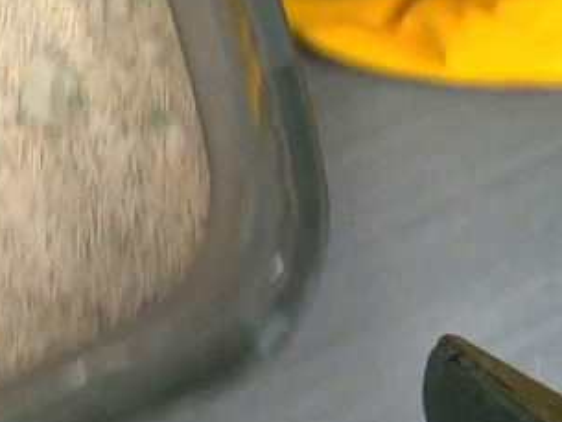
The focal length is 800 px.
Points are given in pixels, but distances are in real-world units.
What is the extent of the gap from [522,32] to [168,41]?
133 mm

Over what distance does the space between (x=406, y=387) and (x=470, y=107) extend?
11.4 centimetres

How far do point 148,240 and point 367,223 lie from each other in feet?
0.28

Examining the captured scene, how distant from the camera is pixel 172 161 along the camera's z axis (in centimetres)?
30.3

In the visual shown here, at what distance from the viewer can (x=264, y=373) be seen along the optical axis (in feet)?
1.02

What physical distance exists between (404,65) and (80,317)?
0.504 ft

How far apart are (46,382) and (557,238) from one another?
8.08 inches

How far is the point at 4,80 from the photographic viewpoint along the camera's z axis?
300 mm

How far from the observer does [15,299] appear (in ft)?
0.95

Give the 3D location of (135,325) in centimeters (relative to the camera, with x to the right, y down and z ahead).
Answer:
(-5.1, 4.0, 27.1)

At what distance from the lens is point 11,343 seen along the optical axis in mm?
287

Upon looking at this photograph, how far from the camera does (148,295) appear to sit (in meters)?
0.30

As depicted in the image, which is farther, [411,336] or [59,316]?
[411,336]

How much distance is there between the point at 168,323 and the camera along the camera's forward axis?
0.878 feet

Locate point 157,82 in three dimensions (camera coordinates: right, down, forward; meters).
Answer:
(-0.048, -0.049, 0.307)

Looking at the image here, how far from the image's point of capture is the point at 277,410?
30.9cm

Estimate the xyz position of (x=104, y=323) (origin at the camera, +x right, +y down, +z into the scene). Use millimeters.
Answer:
(-67, 42, 292)

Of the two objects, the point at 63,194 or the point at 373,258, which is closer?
the point at 63,194

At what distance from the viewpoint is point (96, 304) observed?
0.29m

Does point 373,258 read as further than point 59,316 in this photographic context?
Yes

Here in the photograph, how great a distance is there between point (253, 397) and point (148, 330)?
0.06 meters
